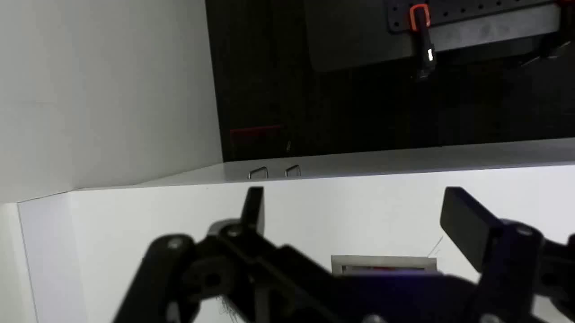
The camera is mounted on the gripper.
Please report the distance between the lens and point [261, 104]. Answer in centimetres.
Approximately 136.9 centimetres
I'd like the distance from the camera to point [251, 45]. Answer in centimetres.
Approximately 135.8 centimetres
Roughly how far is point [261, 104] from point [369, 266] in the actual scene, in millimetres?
Approximately 964 millimetres
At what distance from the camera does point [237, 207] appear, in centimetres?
Approximately 58.4 centimetres
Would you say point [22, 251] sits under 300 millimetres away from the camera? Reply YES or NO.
NO
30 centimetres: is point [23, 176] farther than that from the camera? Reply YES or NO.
YES
